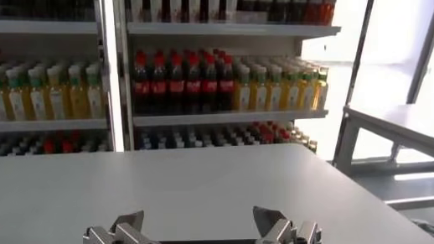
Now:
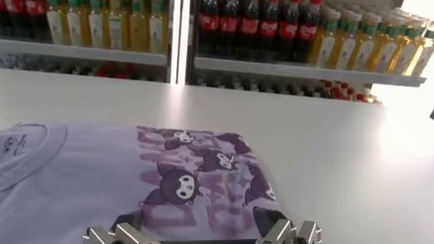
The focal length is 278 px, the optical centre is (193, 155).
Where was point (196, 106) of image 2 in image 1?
[123, 171]
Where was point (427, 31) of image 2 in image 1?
[319, 75]
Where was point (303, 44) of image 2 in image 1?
[225, 96]
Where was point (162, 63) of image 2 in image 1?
[104, 126]
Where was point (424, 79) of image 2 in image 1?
[327, 111]
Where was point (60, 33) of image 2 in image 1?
[4, 112]
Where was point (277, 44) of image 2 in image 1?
[203, 98]
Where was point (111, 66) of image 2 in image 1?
[58, 133]
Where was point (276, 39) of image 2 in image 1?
[201, 94]
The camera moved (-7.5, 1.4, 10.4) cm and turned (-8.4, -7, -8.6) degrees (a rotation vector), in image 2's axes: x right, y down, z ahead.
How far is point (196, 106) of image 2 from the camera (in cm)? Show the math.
In image 1: (123, 171)
Lens distortion: small
With the camera's turn undone = (123, 171) rotated by (8.4, 7, 8.6) degrees = (159, 122)
Parallax in x = 159 - 196 = -37 px
Pixels from centre = 159 - 193 = -34 px
Depth = (focal length · move right - pixels from centre · move ahead) / parallax = (278 · (-7.5) - (-34) · 10.4) / (-37) = (-2085 - (-353.6)) / (-37) = -1731.4 / (-37) = 46.8 cm
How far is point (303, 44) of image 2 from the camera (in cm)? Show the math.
In image 1: (225, 96)
Lens distortion: small
With the camera's turn undone = (225, 96) rotated by (8.4, 7, 8.6) degrees = (274, 58)
Parallax in x = 274 - 303 = -29 px
Pixels from centre = 274 - 193 = 81 px
Depth = (focal length · move right - pixels from centre · move ahead) / parallax = (278 · (-7.5) - 81 · 10.4) / (-29) = (-2085 - 842.4) / (-29) = -2927.4 / (-29) = 100.9 cm
